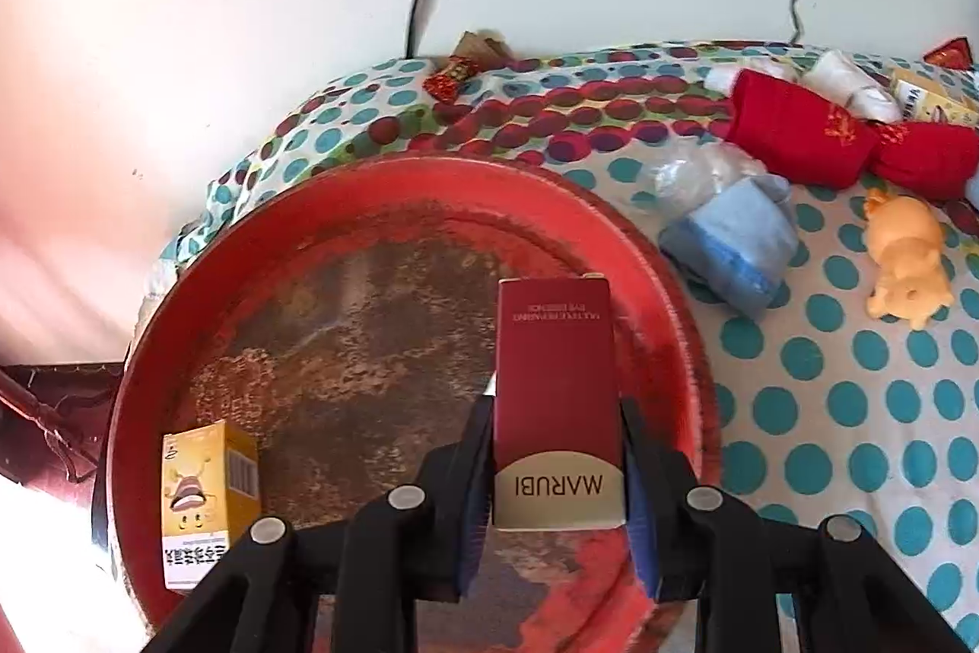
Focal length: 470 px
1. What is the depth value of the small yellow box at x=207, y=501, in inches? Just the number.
6
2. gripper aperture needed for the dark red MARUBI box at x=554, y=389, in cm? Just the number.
3
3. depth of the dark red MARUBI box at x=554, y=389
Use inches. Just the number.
4
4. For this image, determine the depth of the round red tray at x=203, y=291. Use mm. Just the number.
244
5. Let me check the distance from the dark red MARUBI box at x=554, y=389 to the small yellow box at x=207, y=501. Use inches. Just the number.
7
